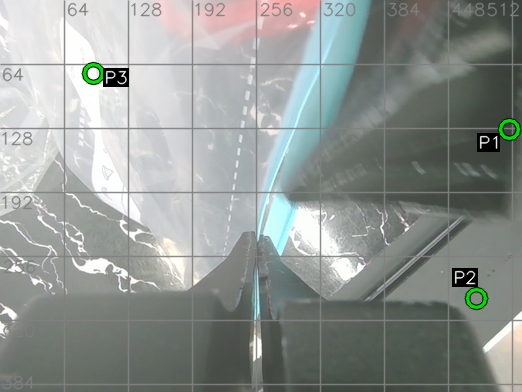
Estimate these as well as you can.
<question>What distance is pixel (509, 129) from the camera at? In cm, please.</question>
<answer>8.2 cm.</answer>
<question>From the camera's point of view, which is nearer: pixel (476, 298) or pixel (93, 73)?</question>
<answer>Pixel (93, 73) sits closer.</answer>
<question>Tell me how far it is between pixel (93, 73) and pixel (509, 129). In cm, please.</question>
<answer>Just about 32.1 cm.</answer>
